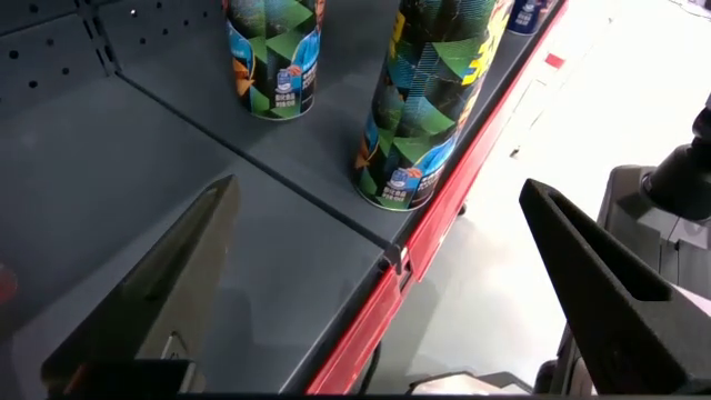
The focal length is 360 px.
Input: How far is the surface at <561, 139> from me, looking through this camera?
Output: 1.774 meters
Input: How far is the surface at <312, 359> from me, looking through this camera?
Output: 0.206 meters
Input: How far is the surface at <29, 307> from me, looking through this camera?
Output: 0.198 meters
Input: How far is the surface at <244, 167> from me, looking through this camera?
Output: 0.280 meters
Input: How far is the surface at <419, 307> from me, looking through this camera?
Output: 1.220 meters
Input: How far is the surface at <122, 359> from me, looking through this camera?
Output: 0.067 meters
